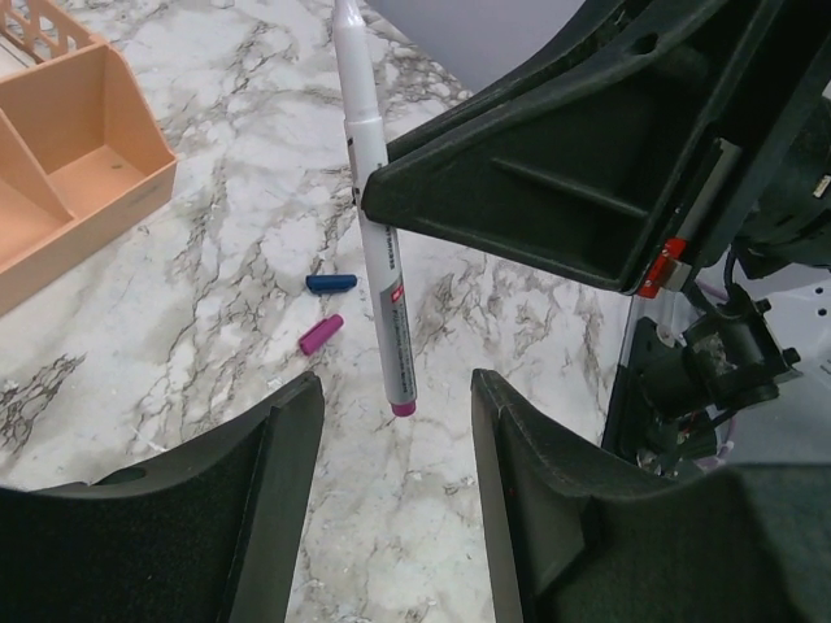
Vertical direction in the photo, the blue cap at <321, 284> to the white pen at <365, 123>: up.
the depth move for the blue cap at <321, 284> to reach the white pen at <365, 123>, relative to the camera, is closer
Best lateral move for the gripper to clear the blue cap at <321, 284>: right.
Considering only the image's vertical axis, the way the purple cap at <327, 327> lies from the white pen at <365, 123> is down.
Distance to the camera of the purple cap at <327, 327>, compared with the white pen at <365, 123>: farther.
In image terms, to be aligned with the gripper, the purple cap at <327, 327> must travel to the right.
